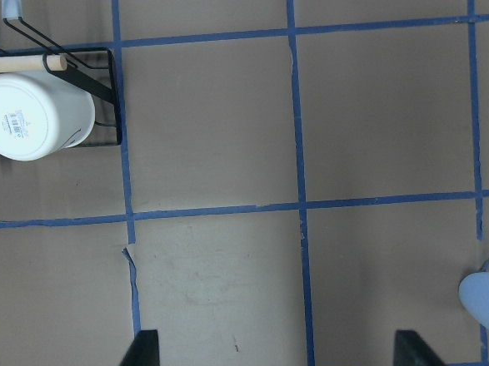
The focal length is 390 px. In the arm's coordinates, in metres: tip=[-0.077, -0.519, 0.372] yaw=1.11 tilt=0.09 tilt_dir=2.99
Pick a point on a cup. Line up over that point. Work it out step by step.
Cup: at (483, 291)
Where the gripper would land: (260, 235)
Gap right in the picture ≈ 0.267 m
Gap up in the picture ≈ -0.062 m
Picture right, in the arm's axes = (cos(yaw), sin(yaw)) = (cos(1.11), sin(1.11)) = (0.445, 0.896)
Picture up, in the arm's axes = (-sin(yaw), cos(yaw)) = (-0.896, 0.445)
Move = gap right × picture right + gap up × picture up = 0.267 × (0.445, 0.896) + (-0.062) × (-0.896, 0.445) = (0.174, 0.212) m
Goal = tip + move = (-0.077, -0.519) + (0.174, 0.212) = (0.097, -0.307) m
Distance to move = √(0.174² + 0.212²) = 0.274 m
Lined up to begin with (within 0.02 m)? 0.274 ≥ 0.02, so no
